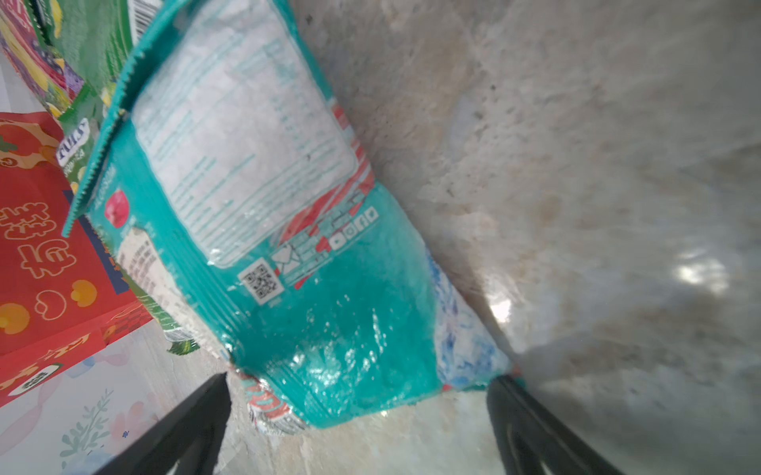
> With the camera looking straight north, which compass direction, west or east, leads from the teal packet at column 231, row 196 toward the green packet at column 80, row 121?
west
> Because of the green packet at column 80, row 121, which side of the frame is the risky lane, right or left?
left
